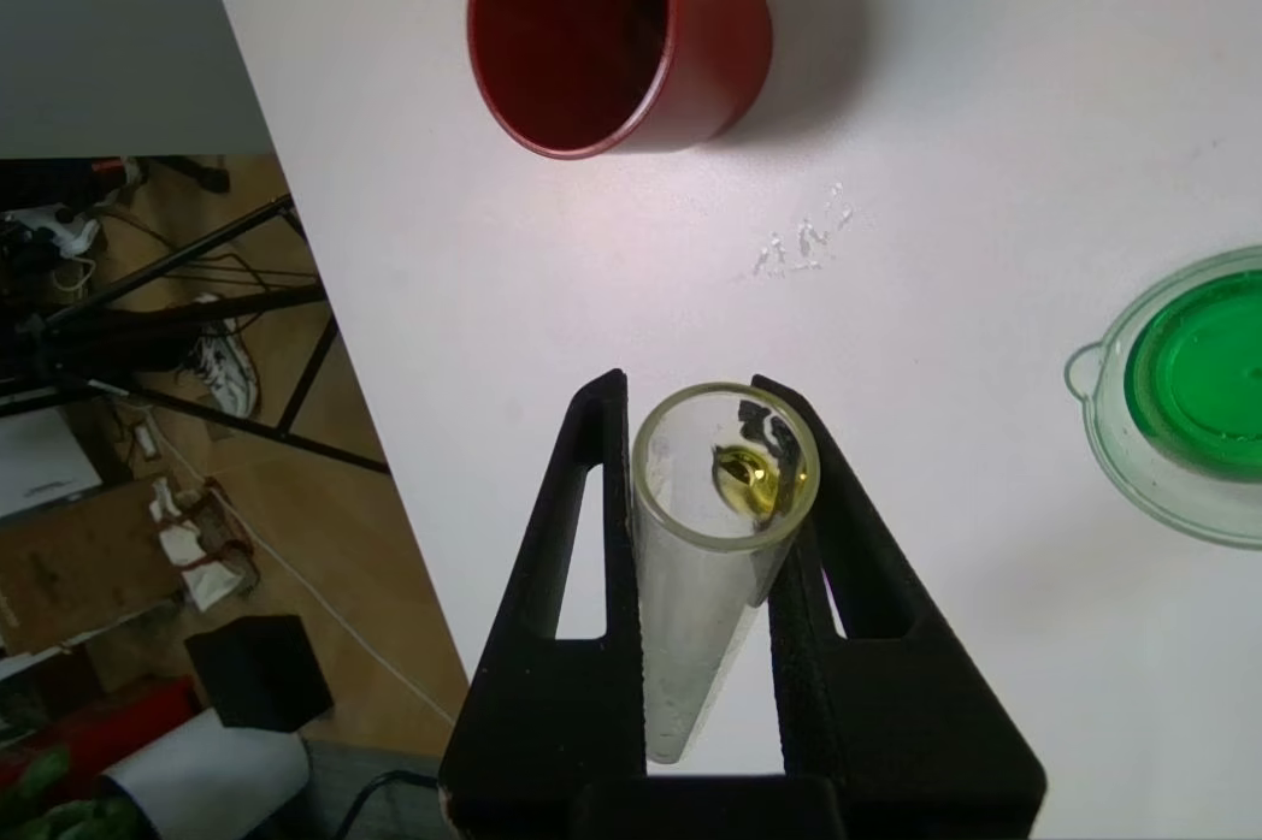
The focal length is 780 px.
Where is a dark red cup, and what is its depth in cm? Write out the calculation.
Position in the image: (607, 74)
Edge pixels: (477, 79), (764, 79)
Apparent size = 764 - 477 = 287 px
Physical size ≈ 10.6 cm
Distance = focal length · physical size / apparent size = 780 · 10.6 / 287 = 28.8 cm
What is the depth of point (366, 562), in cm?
192.2
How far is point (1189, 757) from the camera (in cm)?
29.0
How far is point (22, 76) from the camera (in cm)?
59.1
